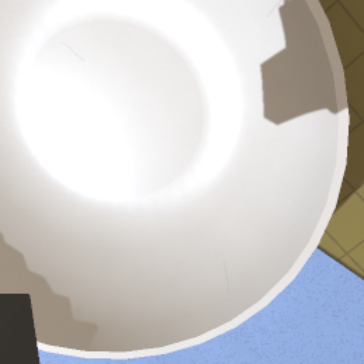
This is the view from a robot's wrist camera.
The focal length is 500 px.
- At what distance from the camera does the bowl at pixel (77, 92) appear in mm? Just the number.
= 187
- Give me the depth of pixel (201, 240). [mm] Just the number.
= 190
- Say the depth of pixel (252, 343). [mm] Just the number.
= 217
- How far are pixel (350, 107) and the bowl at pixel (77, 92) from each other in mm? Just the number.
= 98
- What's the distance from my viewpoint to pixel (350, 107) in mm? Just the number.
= 177
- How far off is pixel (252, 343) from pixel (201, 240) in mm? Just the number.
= 60
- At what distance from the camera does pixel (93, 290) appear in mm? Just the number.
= 196
